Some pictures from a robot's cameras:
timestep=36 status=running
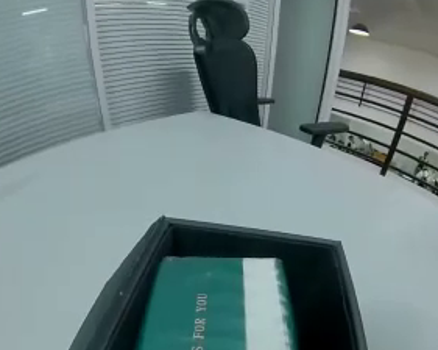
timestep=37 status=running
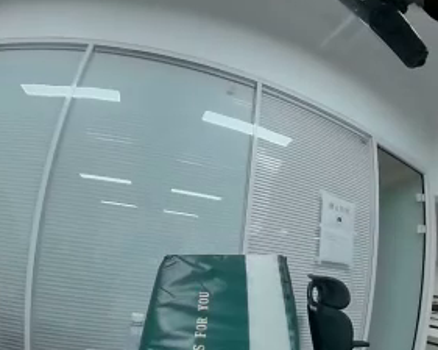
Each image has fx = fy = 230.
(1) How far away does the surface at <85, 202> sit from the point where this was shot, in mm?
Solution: The surface at <85, 202> sits about 1102 millimeters away.
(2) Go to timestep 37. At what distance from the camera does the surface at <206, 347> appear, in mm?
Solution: Approximately 71 millimeters.
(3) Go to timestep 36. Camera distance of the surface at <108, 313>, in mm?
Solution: 86 millimeters or so.
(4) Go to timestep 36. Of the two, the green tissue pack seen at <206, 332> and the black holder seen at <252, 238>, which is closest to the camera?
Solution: It looks like the green tissue pack is nearer.
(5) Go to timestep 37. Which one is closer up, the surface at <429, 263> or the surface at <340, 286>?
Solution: The surface at <340, 286> is nearer.
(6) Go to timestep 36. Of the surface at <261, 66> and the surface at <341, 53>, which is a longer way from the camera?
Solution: The surface at <341, 53>, it's more distant.
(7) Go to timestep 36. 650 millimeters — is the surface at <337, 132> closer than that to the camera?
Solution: No
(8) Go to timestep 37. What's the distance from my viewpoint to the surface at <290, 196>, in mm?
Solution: Around 1458 millimeters.
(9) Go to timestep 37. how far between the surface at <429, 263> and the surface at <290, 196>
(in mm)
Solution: Approximately 1756 millimeters.
